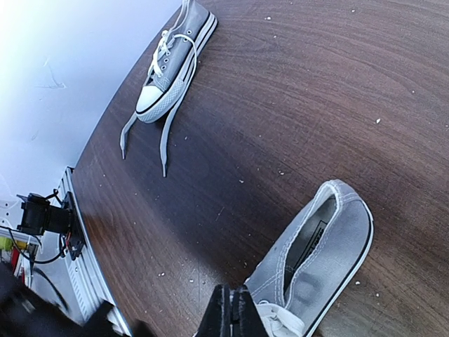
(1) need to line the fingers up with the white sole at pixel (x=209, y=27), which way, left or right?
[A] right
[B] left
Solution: B
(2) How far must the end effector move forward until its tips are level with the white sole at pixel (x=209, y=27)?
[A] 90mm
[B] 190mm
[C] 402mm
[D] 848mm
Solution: C
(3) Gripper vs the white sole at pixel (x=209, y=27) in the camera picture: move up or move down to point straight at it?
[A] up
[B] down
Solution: A
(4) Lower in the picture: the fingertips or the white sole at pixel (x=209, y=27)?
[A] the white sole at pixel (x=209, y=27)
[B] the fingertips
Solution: B
